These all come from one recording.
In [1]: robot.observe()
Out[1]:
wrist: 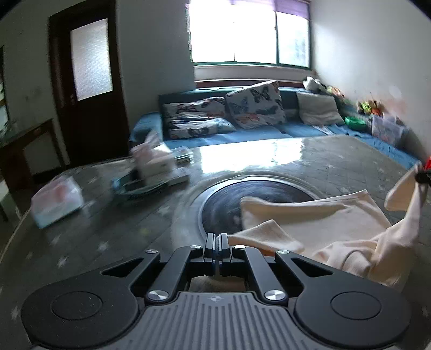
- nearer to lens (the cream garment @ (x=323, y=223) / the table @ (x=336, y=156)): cream garment
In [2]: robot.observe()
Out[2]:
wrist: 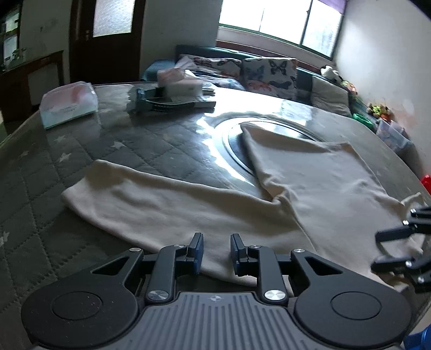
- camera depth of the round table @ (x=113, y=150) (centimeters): 24
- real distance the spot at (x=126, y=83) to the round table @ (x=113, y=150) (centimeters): 38
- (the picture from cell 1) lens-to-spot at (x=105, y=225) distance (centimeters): 32
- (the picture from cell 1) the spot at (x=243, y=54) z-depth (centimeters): 241
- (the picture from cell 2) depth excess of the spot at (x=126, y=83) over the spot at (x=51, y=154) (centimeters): 27
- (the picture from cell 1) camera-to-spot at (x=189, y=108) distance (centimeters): 179
